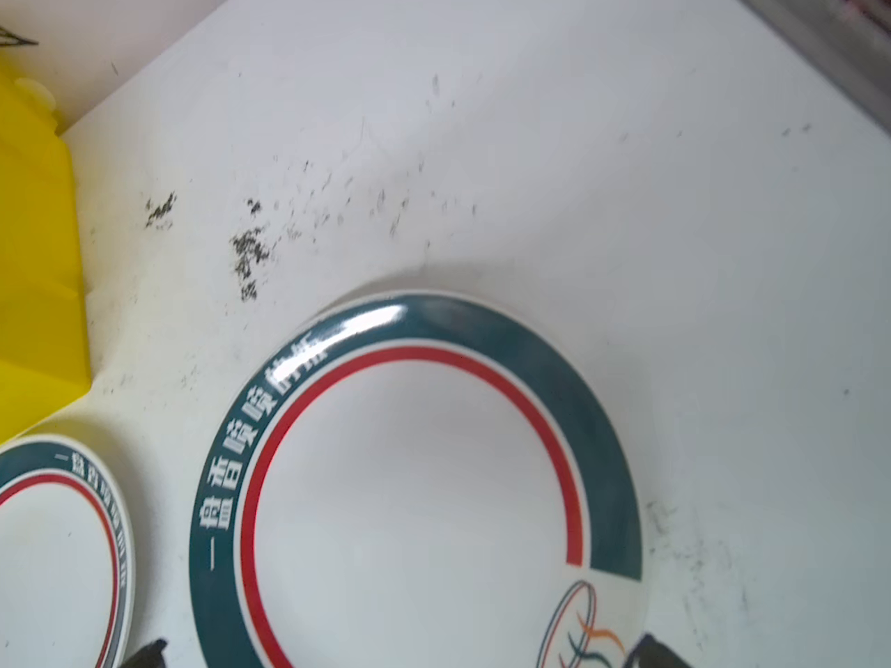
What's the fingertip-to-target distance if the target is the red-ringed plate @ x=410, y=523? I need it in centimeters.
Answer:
12.3cm
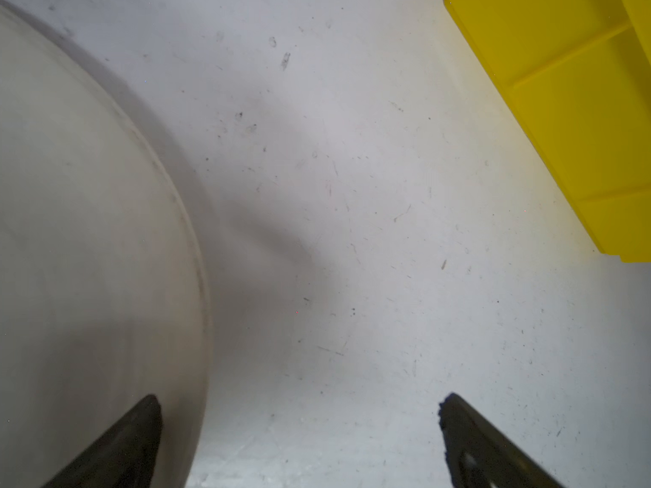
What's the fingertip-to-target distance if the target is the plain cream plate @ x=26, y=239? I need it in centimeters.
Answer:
10.4cm
